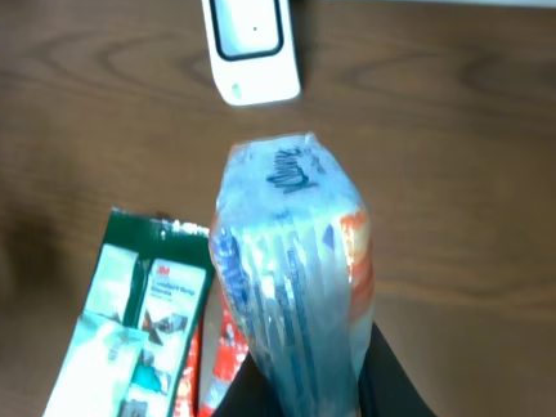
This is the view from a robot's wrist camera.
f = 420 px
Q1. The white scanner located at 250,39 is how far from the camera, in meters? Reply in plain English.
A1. The range from the camera to the white scanner located at 250,39 is 0.434 m.

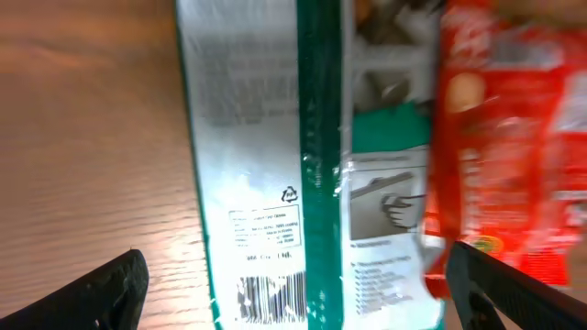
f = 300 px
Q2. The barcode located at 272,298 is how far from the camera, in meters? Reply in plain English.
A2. The range from the camera to the barcode located at 272,298 is 0.158 m.

